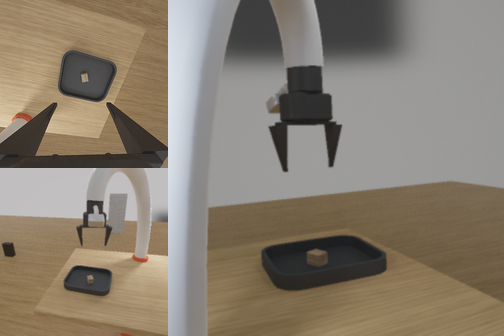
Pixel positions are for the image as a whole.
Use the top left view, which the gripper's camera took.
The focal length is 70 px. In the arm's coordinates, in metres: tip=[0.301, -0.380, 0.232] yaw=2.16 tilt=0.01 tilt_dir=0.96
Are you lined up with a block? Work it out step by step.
Block: at (84, 77)
Where the gripper would land: (81, 78)
Gap right in the picture ~ 0.011 m
Gap up in the picture ~ 0.004 m
Picture right, in the arm's axes = (cos(yaw), sin(yaw)) = (cos(2.16), sin(2.16)) = (-0.556, 0.831)
Picture up, in the arm's axes = (-sin(yaw), cos(yaw)) = (-0.831, -0.556)
Move = gap right * picture right + gap up * picture up = 0.011 * (-0.556, 0.831) + 0.004 * (-0.831, -0.556) = (-0.009, 0.007) m
Target = tip + move = (0.301, -0.380) + (-0.009, 0.007) = (0.292, -0.373) m
Distance to move = sqrt((-0.009)**2 + 0.007**2) = 0.011 m
Lined up (within 0.02 m)? 0.011 < 0.02, so yes
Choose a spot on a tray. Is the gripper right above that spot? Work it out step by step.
Tray: at (95, 74)
Where the gripper would land: (81, 78)
Gap right in the picture ~ 0.057 m
Gap up in the picture ~ 0.013 m
Picture right, in the arm's axes = (cos(yaw), sin(yaw)) = (cos(2.16), sin(2.16)) = (-0.556, 0.831)
Picture up, in the arm's axes = (-sin(yaw), cos(yaw)) = (-0.831, -0.556)
Move = gap right * picture right + gap up * picture up = 0.057 * (-0.556, 0.831) + 0.013 * (-0.831, -0.556) = (-0.042, 0.040) m
Target = tip + move = (0.301, -0.380) + (-0.042, 0.040) = (0.259, -0.340) m
Distance to move = sqrt((-0.042)**2 + 0.040**2) = 0.058 m
Lined up (within 0.02 m)? 0.058 >= 0.02, so no
